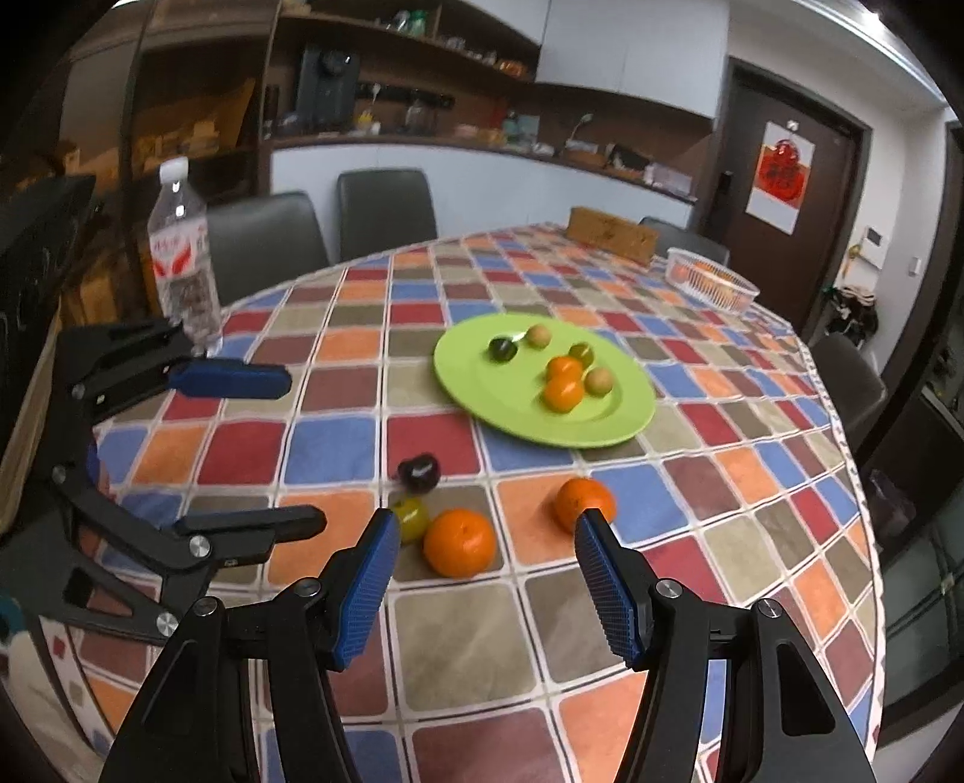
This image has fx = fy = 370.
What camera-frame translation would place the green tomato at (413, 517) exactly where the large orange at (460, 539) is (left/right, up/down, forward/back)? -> 2.8 cm right / 0.7 cm down / 1.7 cm back
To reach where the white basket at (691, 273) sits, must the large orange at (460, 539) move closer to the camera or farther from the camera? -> farther
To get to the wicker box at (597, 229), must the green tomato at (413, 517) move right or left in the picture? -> right
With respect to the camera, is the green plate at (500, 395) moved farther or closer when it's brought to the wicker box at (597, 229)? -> farther
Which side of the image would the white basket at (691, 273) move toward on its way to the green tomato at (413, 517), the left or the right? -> left
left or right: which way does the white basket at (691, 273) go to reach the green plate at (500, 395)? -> left
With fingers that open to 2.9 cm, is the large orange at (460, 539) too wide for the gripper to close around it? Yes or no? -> yes
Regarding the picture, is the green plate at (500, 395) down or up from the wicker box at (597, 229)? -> down
